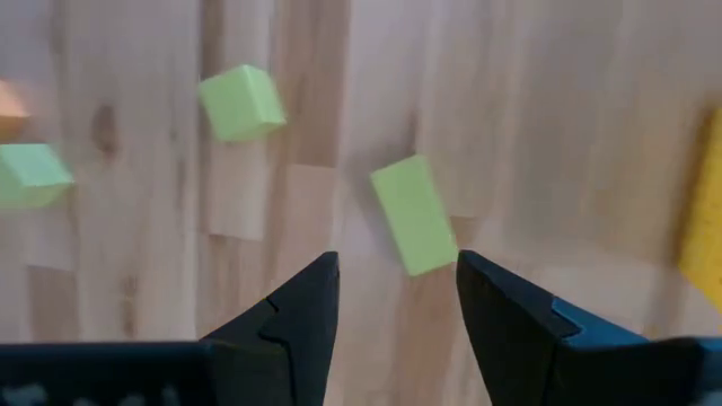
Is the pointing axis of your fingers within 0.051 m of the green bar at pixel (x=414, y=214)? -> Yes
